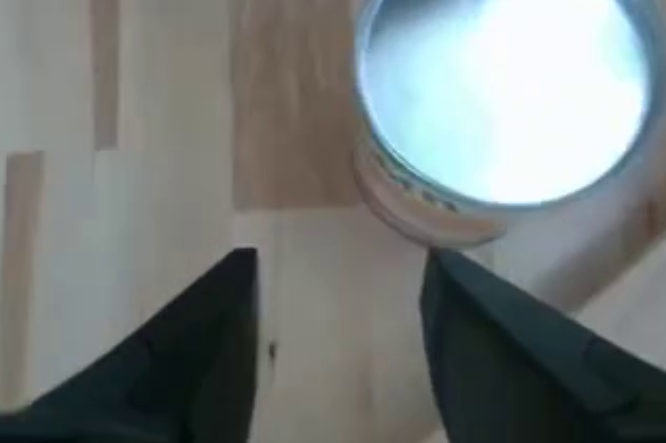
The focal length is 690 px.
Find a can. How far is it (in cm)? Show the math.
Location: (505, 64)
Edges: (355, 81), (664, 81)
Size in the image = 664 − 355 = 309 px
Physical size ≈ 6.5 cm
Depth = focal length × physical size ÷ size in the image = 690 × 6.5 ÷ 309 = 14.5 cm
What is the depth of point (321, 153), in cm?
25.0
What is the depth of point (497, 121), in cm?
14.5
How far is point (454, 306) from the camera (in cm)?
8.9
